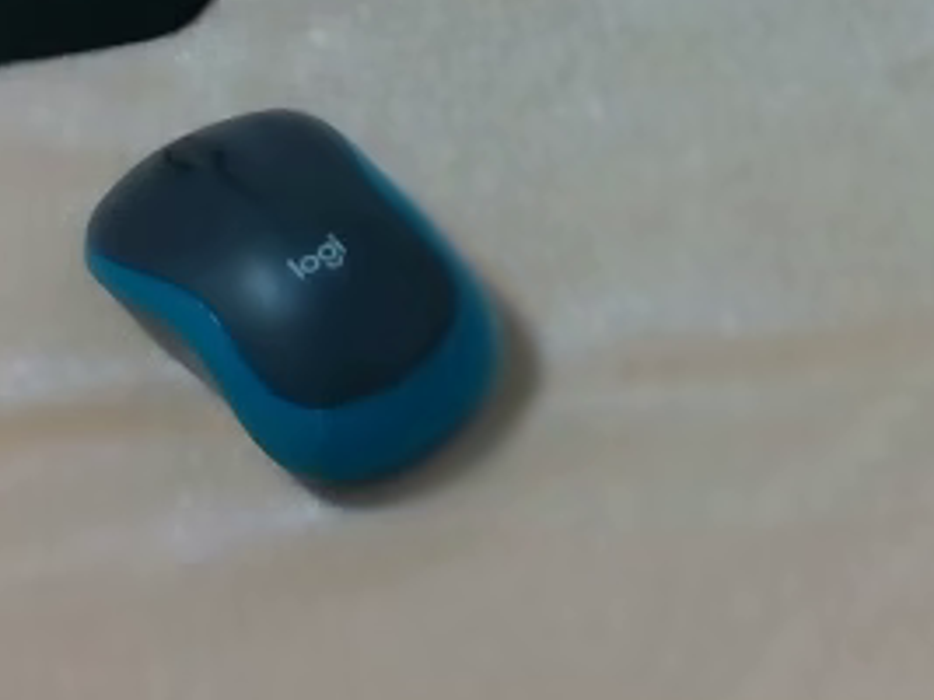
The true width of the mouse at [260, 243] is 5.3 cm.
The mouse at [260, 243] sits 40.2 cm from the camera.
